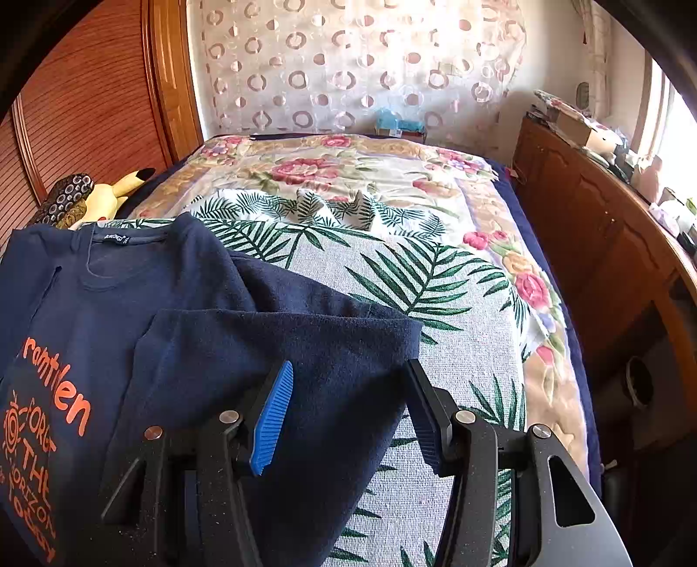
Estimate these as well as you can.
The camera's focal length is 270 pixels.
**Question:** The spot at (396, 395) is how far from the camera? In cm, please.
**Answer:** around 10.8 cm

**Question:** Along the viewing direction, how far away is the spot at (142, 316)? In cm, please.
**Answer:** around 14.1 cm

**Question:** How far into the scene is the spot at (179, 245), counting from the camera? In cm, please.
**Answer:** around 17.4 cm

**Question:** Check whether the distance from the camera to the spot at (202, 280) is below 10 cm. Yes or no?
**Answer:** no

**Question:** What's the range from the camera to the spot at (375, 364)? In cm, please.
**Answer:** around 11.5 cm

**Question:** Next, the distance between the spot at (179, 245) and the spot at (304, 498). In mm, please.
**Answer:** around 187 mm

